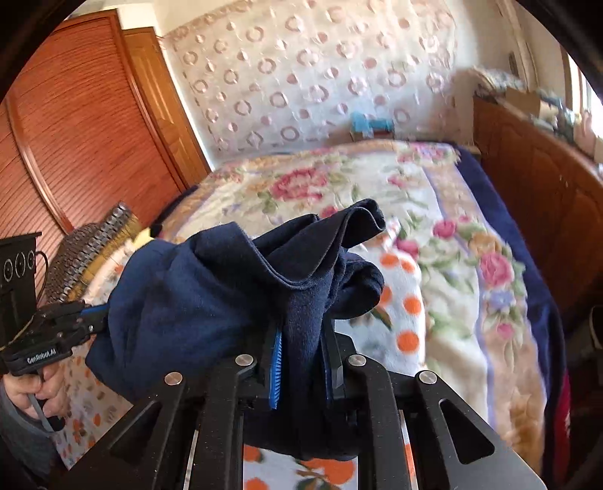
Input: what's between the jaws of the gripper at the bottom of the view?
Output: A bunched-up piece of navy fabric is between the jaws.
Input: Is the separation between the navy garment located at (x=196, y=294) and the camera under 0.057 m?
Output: no
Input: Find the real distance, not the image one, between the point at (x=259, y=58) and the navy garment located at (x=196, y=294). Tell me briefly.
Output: Around 1.984 m, point to point.
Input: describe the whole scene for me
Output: A wrist or hand-held camera looks out over a bedroom, with black gripper jaws in the foreground holding bunched-up dark blue fabric. A bed with a floral cover fills the middle, and a hand holds another black gripper at the left edge. Wooden wardrobe doors are on the left, a wooden cabinet is on the right, and a pale patterned panel is at the back.
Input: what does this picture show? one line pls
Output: Black grippers handling a piece of dark blue cloth over a flowery bed in a room with wooden furniture.
